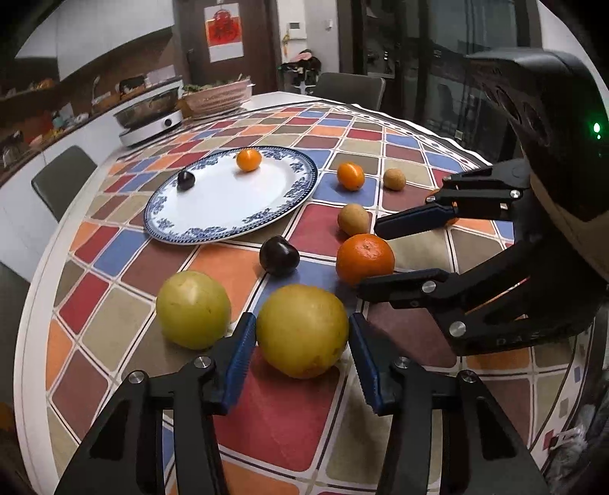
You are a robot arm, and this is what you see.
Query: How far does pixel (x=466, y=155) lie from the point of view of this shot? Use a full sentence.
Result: The range from the camera to pixel (x=466, y=155) is 35.1 cm.
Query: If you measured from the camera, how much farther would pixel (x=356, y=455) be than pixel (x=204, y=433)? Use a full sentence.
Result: Taking pixel (x=204, y=433) as the reference, pixel (x=356, y=455) is farther away by 4.3 cm.
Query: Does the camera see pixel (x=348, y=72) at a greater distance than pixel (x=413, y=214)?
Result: Yes
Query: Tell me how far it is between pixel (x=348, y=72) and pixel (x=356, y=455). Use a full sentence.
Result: From pixel (x=348, y=72) to pixel (x=356, y=455) it is 216.7 cm.
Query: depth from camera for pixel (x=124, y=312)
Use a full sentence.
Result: Along the camera's viewing axis, pixel (x=124, y=312) is 15.5 cm out.
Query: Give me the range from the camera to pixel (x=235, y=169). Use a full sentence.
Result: Along the camera's viewing axis, pixel (x=235, y=169) is 30.1 cm out.
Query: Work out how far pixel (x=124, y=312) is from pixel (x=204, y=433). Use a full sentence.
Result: distance from pixel (x=124, y=312) to pixel (x=204, y=433) is roughly 16.8 cm
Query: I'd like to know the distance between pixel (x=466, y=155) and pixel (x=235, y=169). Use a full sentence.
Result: Taking depth into account, pixel (x=466, y=155) and pixel (x=235, y=169) are 43.3 cm apart.
